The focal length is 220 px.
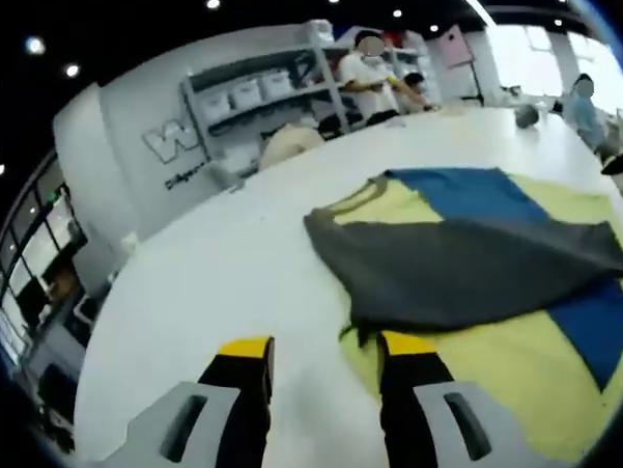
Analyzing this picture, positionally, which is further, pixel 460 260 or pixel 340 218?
pixel 340 218

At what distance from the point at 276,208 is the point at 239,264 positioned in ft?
0.57

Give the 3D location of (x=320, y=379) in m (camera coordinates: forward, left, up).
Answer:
(0.120, -0.005, -0.093)

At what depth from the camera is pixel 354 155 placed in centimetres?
62.1

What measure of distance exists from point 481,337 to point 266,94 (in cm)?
236.0

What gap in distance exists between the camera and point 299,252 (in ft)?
0.86

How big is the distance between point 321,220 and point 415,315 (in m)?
0.20

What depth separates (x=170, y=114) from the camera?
1.85m

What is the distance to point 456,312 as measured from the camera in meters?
0.12

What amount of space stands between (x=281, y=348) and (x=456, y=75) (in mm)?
5231

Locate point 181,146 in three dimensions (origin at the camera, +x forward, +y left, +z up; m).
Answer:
(2.039, 1.469, 0.978)

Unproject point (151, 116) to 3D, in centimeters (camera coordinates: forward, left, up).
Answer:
(172.4, 180.7, 130.9)

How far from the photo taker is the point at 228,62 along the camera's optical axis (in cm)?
152.6

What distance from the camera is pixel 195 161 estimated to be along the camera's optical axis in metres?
2.17

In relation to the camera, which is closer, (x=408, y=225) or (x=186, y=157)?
(x=408, y=225)

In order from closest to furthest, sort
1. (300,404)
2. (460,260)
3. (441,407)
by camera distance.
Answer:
(441,407), (300,404), (460,260)

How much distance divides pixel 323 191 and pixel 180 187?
234.2 cm

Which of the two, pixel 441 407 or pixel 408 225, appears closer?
pixel 441 407

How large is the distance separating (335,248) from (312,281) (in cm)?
4.3

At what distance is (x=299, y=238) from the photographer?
293 millimetres

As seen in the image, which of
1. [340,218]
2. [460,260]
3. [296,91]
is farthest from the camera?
[296,91]

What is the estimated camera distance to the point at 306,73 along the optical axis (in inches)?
98.09

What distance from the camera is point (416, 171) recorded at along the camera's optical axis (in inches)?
12.48
